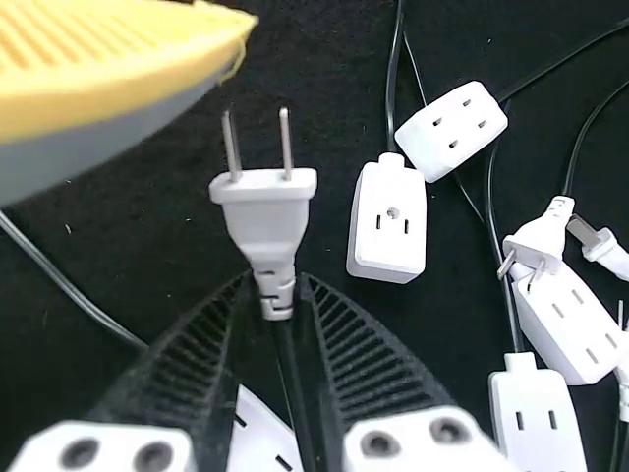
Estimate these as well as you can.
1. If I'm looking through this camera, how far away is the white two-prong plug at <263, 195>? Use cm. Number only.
10.7
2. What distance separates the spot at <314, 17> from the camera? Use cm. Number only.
22.9
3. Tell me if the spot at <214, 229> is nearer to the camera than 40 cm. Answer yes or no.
yes
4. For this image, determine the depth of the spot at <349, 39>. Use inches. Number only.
9.0
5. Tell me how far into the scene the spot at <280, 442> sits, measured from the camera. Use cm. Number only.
16.0
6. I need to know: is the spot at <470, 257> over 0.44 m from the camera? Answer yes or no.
no
